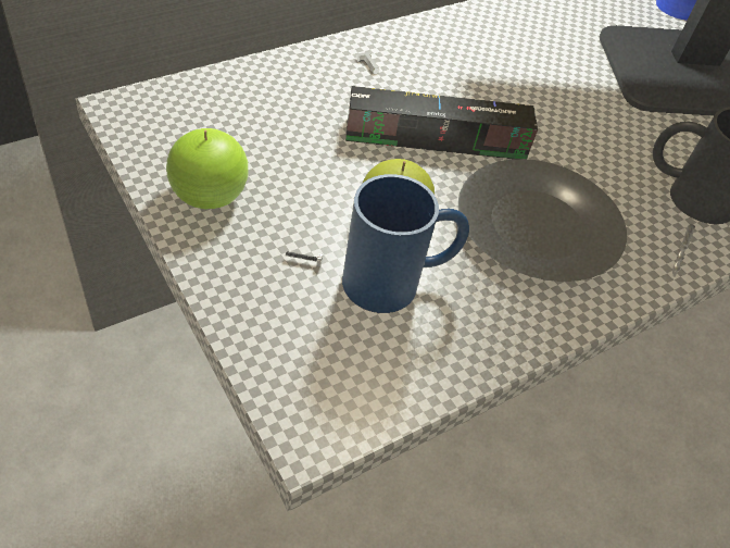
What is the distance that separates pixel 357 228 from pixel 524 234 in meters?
0.21

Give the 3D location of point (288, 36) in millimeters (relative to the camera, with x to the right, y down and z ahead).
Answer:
(-140, -433, 1332)

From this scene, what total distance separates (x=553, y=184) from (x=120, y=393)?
1114 millimetres

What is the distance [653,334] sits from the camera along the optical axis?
5.986ft

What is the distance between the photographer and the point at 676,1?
1.01m

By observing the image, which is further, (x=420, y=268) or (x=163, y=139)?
(x=163, y=139)

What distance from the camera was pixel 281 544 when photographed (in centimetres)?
138.6

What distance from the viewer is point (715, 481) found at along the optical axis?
5.215ft

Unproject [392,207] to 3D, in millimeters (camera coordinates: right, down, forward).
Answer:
(24, -58, 633)

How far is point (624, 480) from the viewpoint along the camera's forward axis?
1564 mm

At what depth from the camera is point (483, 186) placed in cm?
74.6

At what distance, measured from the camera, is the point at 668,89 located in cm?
89.4

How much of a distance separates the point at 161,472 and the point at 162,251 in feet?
3.01

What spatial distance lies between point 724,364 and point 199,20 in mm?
1417

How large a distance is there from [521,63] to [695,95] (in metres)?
0.20

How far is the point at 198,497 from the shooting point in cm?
142.1

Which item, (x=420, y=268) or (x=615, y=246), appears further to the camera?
(x=615, y=246)

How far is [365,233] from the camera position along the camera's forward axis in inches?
22.74

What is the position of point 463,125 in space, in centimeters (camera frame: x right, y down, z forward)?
(10.1, -15.3, 76.2)

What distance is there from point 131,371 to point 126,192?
3.176ft
